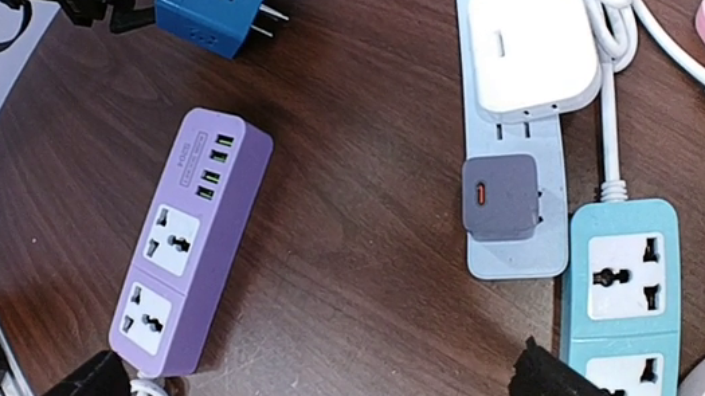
If the teal strip seen at (623, 291) got shoved away from the dark grey adapter seen at (501, 196), would it move to the right from the camera's view?
yes
After rotating the image 180 degrees, is the purple power strip seen at (188, 238) on the left or right of the teal strip seen at (623, 291)?
right
If you cropped rows off the bottom of the photo one at a time, which of the pale grey-blue strip seen at (508, 134) or the white adapter seen at (532, 39) would disappear first?
the pale grey-blue strip
If you trim the photo inward from its right edge, which gets cut off first, the purple power strip seen at (188, 238) or the white adapter seen at (532, 39)?
the white adapter
With the camera's leftward direction counted as positive, is the sideways correction the gripper needs to line up with the dark grey adapter seen at (501, 196) positive or negative?
negative
